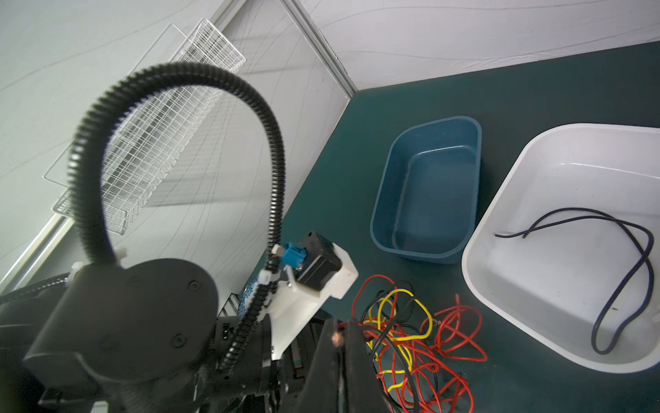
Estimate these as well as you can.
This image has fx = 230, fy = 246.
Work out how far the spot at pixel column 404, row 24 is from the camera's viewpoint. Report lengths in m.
About 0.533 m.

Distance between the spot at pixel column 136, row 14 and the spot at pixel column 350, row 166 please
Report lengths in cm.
I get 52.8 cm.

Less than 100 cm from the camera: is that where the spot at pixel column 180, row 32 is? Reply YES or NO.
YES

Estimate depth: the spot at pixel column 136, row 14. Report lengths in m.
Roughly 0.452 m from the viewpoint.

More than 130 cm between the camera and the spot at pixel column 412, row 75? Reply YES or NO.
NO

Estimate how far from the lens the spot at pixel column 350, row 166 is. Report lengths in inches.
The camera is 24.9 in from the spot at pixel column 350, row 166.

